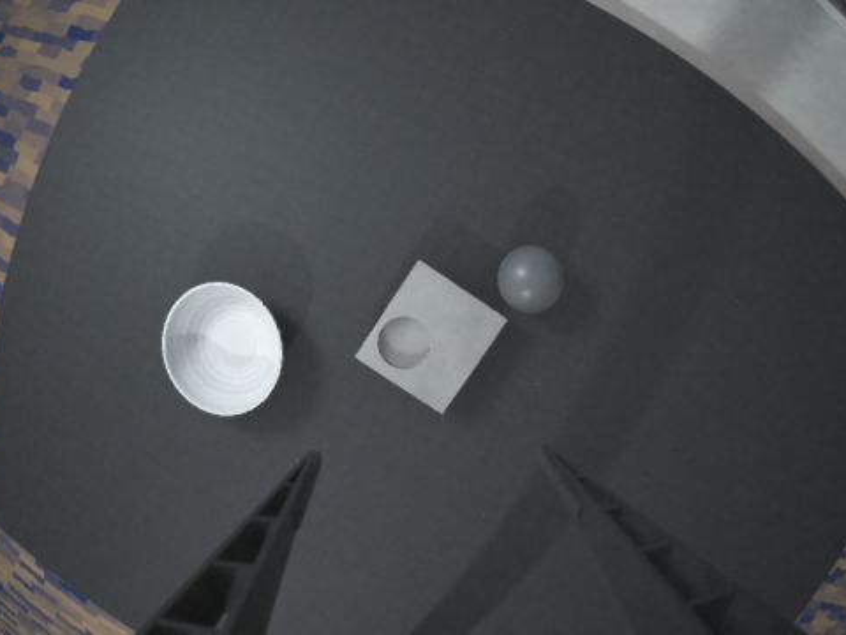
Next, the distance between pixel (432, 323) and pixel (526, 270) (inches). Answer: 4.0
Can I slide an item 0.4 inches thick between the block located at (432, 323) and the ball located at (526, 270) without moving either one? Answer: Yes
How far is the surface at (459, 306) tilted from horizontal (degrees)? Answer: 0
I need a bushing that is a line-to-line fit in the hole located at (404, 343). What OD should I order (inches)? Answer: 2.0
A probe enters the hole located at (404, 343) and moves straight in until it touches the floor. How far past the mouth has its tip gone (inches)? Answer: 0.4
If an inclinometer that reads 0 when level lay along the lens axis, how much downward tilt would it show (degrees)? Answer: 85
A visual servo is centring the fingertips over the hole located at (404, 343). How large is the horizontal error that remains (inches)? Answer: 0.8
